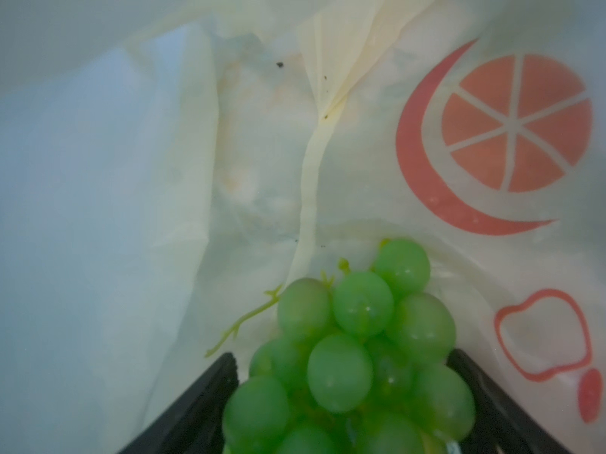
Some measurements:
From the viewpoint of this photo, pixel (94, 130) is 18.0 centimetres away.
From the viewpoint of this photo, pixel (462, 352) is 7.5 centimetres away.
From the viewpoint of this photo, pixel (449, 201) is 8.9 centimetres away.
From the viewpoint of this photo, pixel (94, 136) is 18.0 centimetres away.
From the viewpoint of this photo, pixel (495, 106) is 8.1 centimetres away.
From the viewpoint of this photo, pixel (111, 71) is 17.1 centimetres away.
